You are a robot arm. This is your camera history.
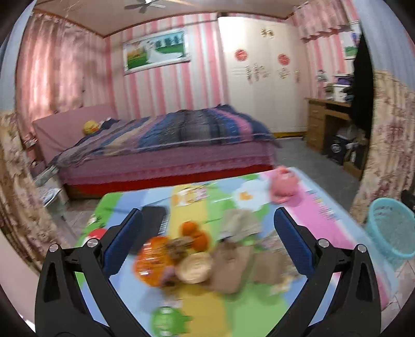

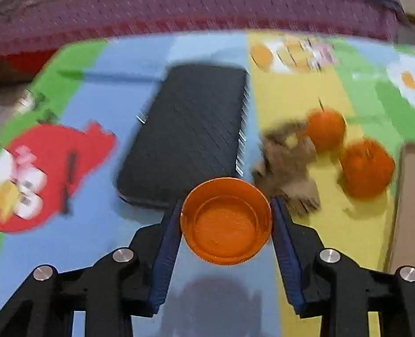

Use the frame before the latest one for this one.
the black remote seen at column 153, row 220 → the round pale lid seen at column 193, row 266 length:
169 millimeters.
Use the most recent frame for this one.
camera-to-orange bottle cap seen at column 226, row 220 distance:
118 millimeters.
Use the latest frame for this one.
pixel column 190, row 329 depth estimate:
127 millimeters.
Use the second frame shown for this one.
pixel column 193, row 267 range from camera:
150 millimeters.
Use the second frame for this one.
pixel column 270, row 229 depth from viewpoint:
111 millimeters.
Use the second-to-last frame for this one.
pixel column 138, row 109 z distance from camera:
2807 millimeters.
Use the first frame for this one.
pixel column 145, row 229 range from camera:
331 millimeters.
